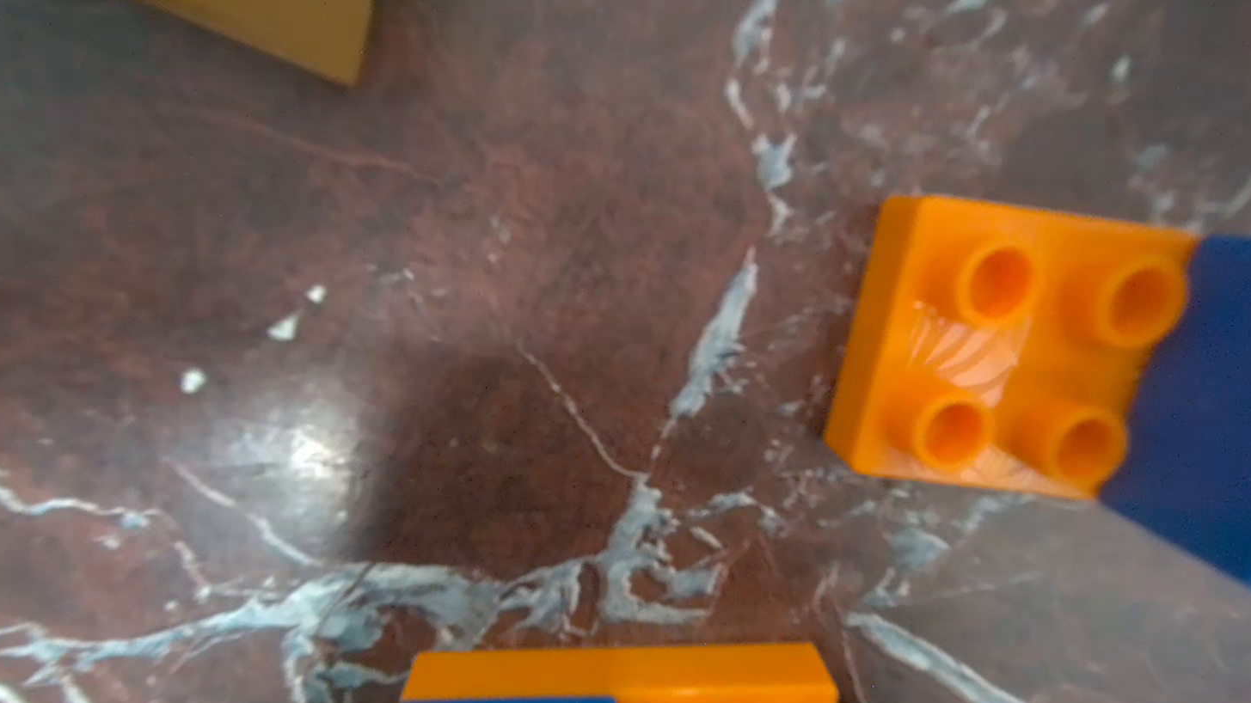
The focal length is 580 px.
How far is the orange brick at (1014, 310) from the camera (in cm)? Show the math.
True size ≈ 3.2 cm
Edges: (989, 488), (1029, 209)
Size in the image = √((1029 − 989)² + (488 − 209)²) = 282 px
Distance = focal length × true size ÷ size in the image = 580 × 3.2 ÷ 282 = 6.6 cm
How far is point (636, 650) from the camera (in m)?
0.09
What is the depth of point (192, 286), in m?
0.08
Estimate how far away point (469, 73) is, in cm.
6.9
